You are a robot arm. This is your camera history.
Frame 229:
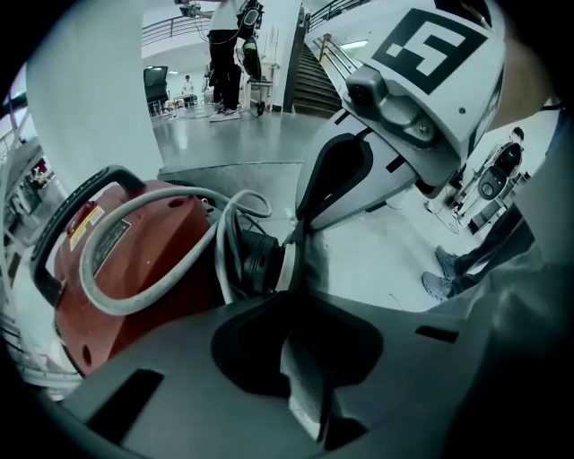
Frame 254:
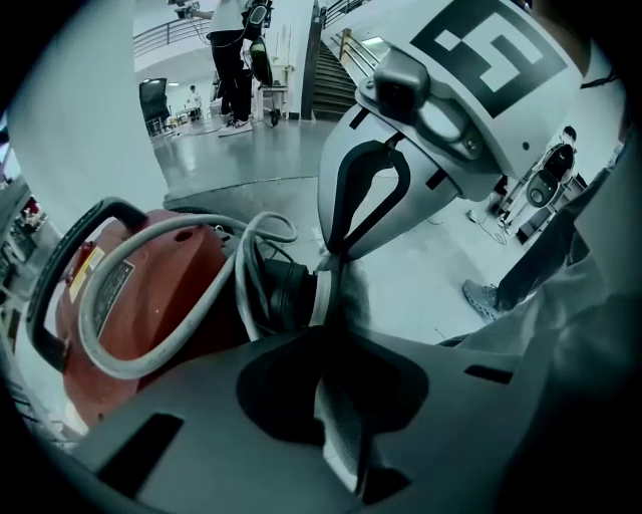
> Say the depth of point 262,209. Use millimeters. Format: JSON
{"answer_mm": 464}
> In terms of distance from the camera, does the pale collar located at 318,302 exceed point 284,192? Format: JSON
{"answer": false}
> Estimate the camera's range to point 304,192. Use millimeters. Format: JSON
{"answer_mm": 478}
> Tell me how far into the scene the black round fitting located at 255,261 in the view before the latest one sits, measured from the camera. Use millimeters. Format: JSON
{"answer_mm": 113}
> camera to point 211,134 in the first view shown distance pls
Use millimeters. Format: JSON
{"answer_mm": 633}
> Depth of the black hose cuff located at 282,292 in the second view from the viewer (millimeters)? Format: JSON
{"answer_mm": 111}
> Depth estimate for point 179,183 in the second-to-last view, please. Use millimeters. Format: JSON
{"answer_mm": 283}
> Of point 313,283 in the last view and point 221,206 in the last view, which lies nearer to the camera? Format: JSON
{"answer": "point 313,283 in the last view"}
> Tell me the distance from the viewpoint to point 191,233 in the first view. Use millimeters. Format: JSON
{"answer_mm": 86}
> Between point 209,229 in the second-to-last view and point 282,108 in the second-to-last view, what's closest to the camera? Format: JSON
{"answer": "point 209,229 in the second-to-last view"}
